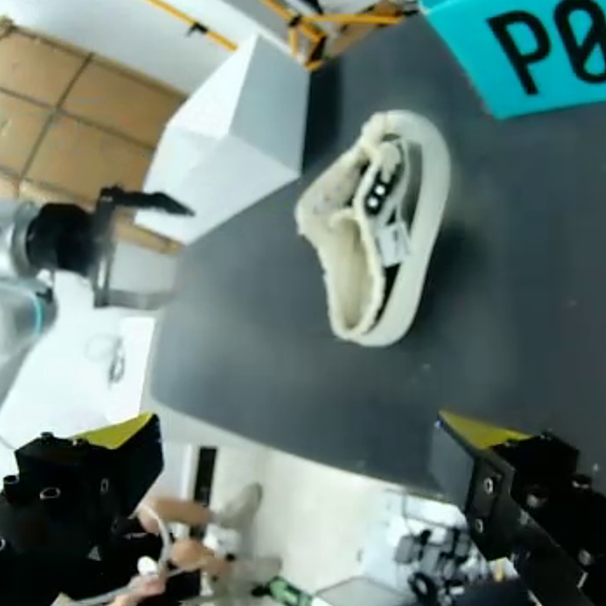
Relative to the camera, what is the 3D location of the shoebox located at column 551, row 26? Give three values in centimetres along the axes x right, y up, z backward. 20.5, 21.2, -18.6
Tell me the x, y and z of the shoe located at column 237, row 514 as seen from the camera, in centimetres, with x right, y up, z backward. -27.1, -103.1, -145.5
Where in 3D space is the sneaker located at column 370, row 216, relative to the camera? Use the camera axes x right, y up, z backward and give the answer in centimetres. 6.3, 6.3, -30.9
